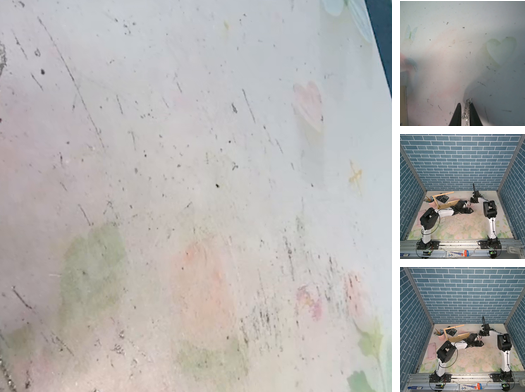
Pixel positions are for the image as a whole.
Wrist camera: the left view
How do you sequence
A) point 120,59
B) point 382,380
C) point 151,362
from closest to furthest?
1. point 151,362
2. point 120,59
3. point 382,380

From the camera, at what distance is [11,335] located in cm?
14.8

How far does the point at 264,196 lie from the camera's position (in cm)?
27.6

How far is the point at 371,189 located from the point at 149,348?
0.26m

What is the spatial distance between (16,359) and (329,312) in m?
0.21

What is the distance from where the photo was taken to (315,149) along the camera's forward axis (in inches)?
13.14

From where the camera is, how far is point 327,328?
29.3cm

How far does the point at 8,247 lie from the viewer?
0.514 feet

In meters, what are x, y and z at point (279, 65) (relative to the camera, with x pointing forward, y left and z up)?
(0.323, -0.050, 0.071)

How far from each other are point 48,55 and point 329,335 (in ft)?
0.71

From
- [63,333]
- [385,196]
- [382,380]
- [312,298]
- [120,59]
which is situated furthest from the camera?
[385,196]

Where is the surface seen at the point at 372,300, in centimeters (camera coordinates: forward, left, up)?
(34.6, -12.6, -7.3)

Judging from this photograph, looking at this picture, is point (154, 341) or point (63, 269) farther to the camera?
point (154, 341)

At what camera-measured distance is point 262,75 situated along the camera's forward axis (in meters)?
0.30

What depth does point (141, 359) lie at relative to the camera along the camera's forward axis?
183mm

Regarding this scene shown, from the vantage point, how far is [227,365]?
0.22 meters

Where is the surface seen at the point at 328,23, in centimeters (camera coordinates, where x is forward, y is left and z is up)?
(39.0, -9.4, 11.2)

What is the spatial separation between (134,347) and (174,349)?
0.074 ft

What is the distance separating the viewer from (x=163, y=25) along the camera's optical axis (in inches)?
9.76

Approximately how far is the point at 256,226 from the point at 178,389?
101 millimetres

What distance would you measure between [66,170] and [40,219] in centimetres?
2.3

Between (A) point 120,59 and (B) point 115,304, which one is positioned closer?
(B) point 115,304

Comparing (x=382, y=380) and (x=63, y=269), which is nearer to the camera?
(x=63, y=269)
